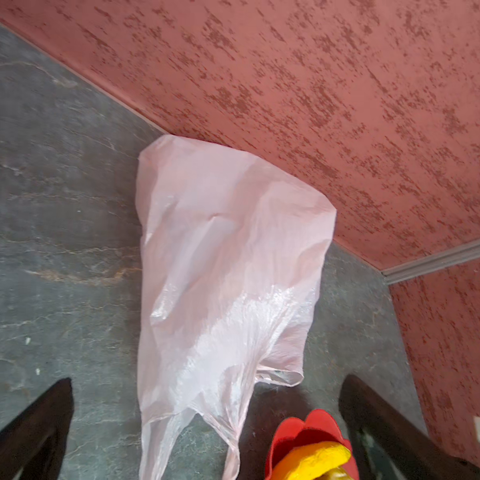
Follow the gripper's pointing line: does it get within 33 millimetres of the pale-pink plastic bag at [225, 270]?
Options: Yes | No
No
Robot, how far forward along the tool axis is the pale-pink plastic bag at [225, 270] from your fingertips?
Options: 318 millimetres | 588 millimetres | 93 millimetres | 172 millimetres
172 millimetres
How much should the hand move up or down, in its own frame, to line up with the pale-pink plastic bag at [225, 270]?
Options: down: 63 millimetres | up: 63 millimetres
down: 63 millimetres
